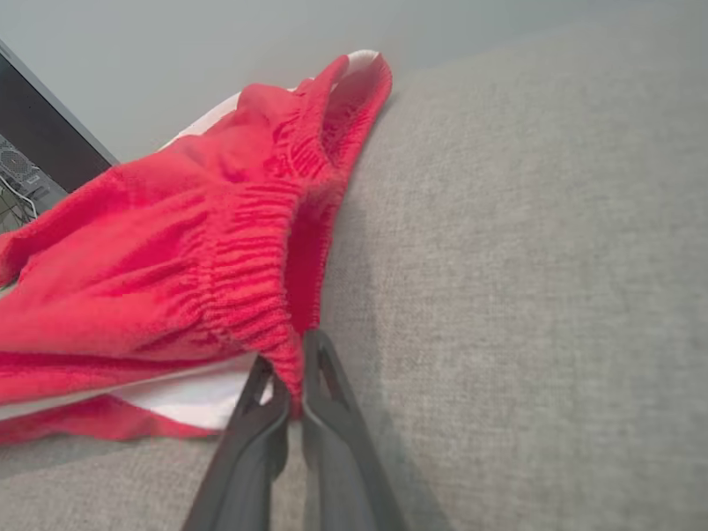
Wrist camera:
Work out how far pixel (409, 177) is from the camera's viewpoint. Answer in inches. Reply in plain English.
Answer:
Somewhere near 6.0 inches.
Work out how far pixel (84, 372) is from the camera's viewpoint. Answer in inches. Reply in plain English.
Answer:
Somewhere near 4.5 inches.
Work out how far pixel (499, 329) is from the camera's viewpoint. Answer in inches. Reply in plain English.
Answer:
Somewhere near 3.9 inches.
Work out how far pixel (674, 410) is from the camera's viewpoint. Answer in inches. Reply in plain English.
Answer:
Somewhere near 3.0 inches.
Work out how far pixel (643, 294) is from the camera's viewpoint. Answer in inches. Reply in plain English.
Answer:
Somewhere near 3.6 inches.
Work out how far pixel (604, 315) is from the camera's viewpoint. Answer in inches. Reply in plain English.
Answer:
Somewhere near 3.7 inches.
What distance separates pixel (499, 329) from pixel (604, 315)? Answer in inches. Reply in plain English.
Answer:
roughly 0.8 inches
